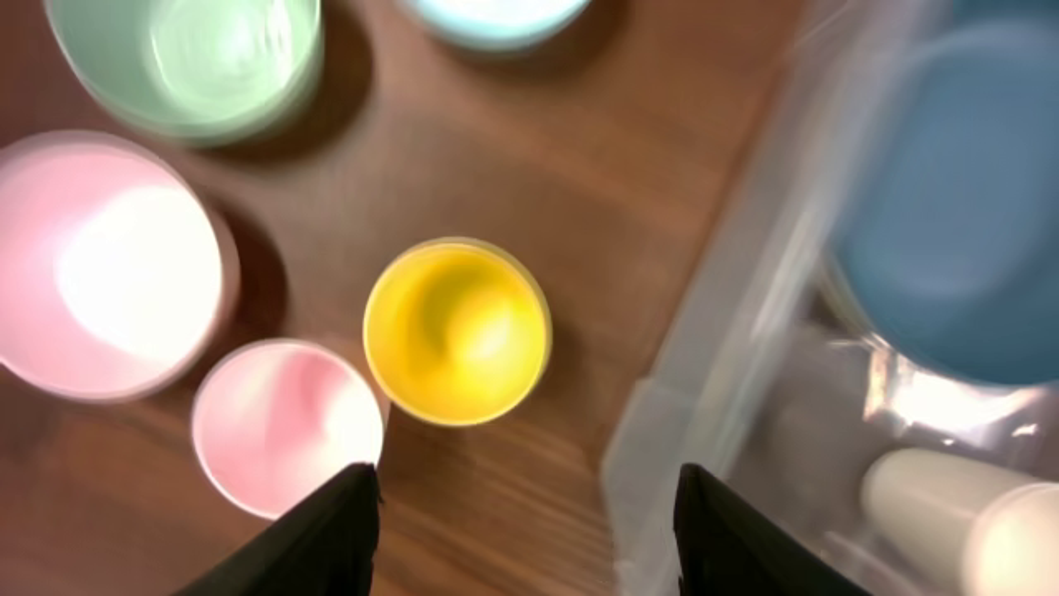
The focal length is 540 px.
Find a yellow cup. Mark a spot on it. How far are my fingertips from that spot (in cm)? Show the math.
Where the fingertips would meet: at (526, 489), depth ≈ 9.5 cm
Yellow cup: at (457, 320), depth ≈ 30.4 cm
Ahead = object depth − fingertip depth = 30.4 − 9.5 = 20.9 cm
Right of the fingertips ≈ -4.1 cm
Down from the fingertips ≈ -2.2 cm
Total distance = √(ahead² + right² + down²) = √(20.9² + (-4.1)² + (-2.2)²) = 21.4 cm
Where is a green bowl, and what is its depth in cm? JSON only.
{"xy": [201, 67], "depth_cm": 28.8}
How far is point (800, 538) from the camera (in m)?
0.326
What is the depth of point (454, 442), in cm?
31.0
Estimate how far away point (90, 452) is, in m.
0.299
